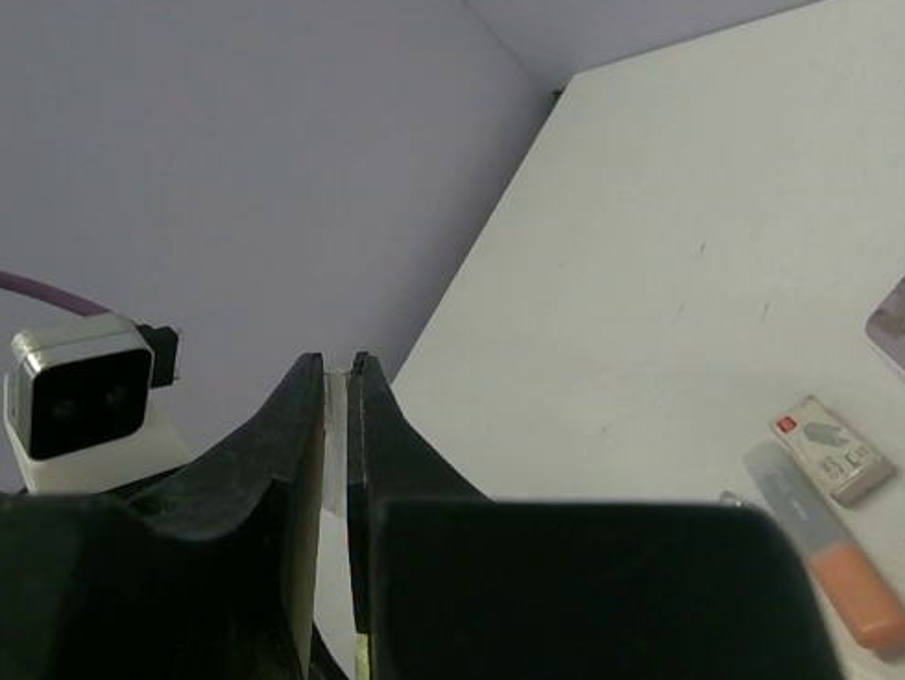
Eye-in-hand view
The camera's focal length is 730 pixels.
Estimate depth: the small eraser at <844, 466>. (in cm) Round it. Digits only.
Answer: 37
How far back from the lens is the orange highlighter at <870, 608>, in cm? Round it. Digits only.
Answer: 32
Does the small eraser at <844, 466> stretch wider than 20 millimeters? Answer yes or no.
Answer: Yes.
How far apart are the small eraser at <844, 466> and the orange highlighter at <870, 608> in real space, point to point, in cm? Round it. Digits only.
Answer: 7
